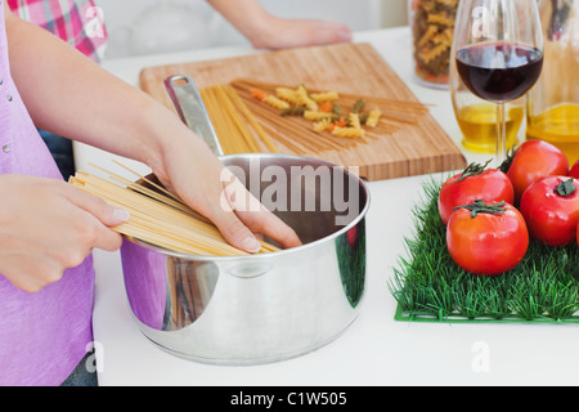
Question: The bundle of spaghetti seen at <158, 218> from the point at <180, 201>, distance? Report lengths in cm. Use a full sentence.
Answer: The vector from the bundle of spaghetti seen at <158, 218> to the point at <180, 201> has a length of 6.6 cm.

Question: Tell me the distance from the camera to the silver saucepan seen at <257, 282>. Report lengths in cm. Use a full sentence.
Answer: Seen from the camera, the silver saucepan seen at <257, 282> lies at a depth of 84.9 cm.

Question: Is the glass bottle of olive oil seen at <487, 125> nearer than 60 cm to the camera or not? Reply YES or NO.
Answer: NO

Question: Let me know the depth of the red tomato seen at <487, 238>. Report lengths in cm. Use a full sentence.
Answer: The red tomato seen at <487, 238> sits 93.0 cm from the camera.

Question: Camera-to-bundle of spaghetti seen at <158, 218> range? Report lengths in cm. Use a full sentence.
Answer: From the viewpoint of this photo, the bundle of spaghetti seen at <158, 218> is 93.0 cm away.

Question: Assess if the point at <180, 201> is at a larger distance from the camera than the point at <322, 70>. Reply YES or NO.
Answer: NO

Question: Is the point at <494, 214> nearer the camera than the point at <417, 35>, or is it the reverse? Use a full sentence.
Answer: Comparing the point at <494, 214> and the point at <417, 35>, the smaller distance from the camera belongs to the point at <494, 214>.

